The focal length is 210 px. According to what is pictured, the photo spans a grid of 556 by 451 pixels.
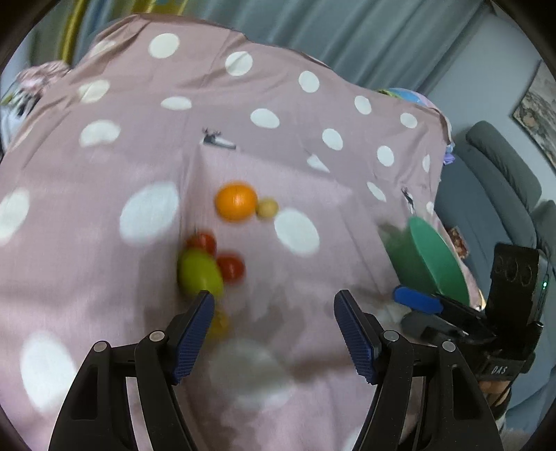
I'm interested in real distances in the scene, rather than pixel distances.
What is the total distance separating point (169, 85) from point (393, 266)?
1.873 feet

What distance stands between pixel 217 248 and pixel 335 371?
6.40 inches

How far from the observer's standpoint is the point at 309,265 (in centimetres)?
25.7

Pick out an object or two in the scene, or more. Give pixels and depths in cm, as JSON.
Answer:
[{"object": "green fruit", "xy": [200, 274], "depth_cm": 15.6}, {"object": "spotted cloth", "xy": [104, 243], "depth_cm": 15.3}, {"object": "green bowl", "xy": [438, 263], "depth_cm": 36.2}, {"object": "orange", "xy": [236, 200], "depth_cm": 21.6}]

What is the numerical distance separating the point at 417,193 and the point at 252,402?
76.3 cm

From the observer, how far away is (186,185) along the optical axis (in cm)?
20.4

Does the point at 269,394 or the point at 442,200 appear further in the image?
the point at 442,200

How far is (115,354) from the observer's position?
0.058 m

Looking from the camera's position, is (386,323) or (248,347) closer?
(248,347)

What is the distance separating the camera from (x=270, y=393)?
0.123m

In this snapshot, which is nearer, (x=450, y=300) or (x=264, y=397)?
(x=264, y=397)

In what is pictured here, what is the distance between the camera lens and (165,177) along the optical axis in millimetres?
206

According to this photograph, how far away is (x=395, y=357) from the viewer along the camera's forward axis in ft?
0.194

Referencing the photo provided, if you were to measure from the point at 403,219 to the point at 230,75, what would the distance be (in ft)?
1.880

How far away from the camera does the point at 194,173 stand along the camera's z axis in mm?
224

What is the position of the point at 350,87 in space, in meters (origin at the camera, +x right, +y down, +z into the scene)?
(0.233, -0.472, 0.524)

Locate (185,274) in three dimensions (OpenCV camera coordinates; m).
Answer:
(-0.070, 0.029, 0.153)

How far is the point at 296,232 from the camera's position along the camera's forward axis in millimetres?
282
